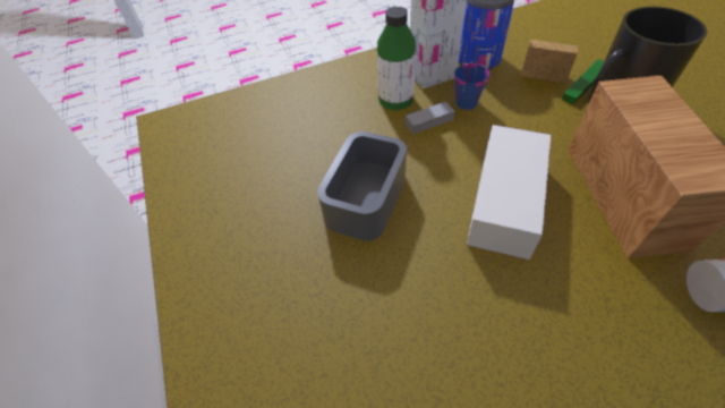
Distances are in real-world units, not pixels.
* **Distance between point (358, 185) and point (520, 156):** 0.201 metres
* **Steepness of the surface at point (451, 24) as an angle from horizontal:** 90°
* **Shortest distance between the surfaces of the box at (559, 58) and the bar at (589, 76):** 0.013 metres
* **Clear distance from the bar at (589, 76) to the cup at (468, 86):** 0.123 metres
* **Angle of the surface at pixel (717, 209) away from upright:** 0°
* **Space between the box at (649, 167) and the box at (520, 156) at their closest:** 0.045 metres
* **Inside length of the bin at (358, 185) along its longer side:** 0.107 metres
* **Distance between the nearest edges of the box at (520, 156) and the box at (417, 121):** 0.079 metres
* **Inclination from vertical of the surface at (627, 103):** 90°
